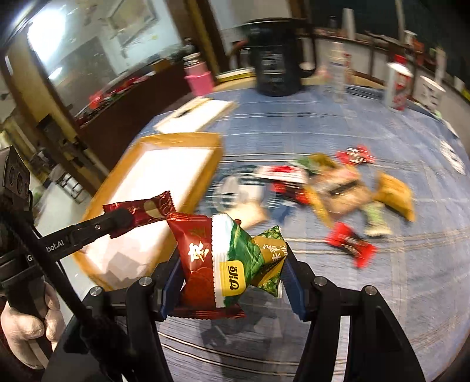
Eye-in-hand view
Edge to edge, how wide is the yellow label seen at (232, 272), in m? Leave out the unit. 0.012
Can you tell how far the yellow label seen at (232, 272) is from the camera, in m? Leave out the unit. 0.087
